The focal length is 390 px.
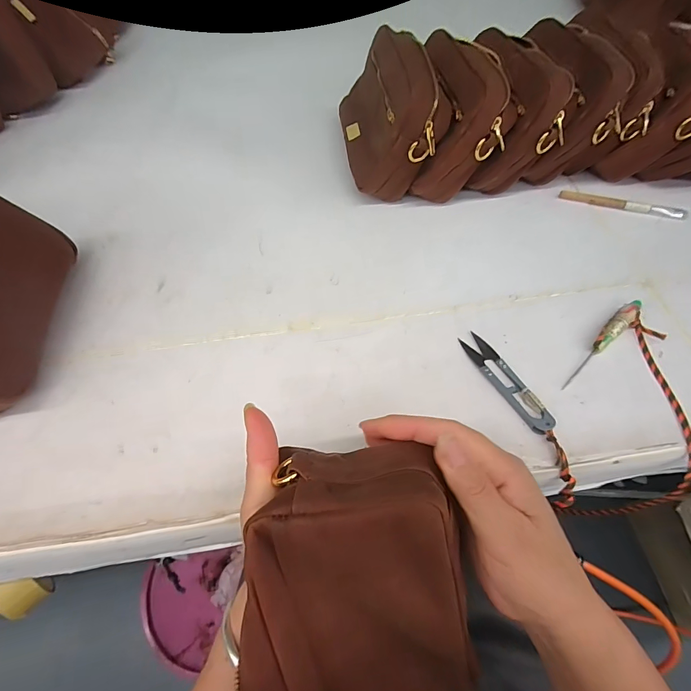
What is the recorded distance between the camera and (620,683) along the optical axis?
199 mm

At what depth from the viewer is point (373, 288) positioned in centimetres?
39.1

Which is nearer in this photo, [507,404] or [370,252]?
[507,404]

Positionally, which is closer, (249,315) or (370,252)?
(249,315)

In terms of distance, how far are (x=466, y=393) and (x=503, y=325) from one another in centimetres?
8.5

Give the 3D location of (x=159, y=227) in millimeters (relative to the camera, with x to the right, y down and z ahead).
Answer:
(-218, -138, 459)

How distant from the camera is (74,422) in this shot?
12.79 inches

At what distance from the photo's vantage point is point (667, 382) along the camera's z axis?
1.038ft

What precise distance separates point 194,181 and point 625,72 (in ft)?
1.589

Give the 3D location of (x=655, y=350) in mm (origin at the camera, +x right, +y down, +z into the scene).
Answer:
(266, 4, 335)

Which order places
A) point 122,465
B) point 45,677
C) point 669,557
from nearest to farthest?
point 122,465 < point 669,557 < point 45,677

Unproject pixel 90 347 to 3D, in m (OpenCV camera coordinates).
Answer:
(-0.240, 0.002, 0.367)

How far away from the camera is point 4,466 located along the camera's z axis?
0.303 m

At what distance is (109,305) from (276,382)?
204 mm

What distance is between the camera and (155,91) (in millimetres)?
632

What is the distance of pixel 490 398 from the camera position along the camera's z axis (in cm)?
31.8

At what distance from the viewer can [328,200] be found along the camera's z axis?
474 mm

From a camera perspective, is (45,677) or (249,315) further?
(45,677)

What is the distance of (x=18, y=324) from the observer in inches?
12.81

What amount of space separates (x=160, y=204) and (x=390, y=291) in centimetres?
31.4

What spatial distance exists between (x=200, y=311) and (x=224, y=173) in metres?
0.232

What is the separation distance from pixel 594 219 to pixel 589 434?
0.873 feet

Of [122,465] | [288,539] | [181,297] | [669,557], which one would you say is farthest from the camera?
[669,557]
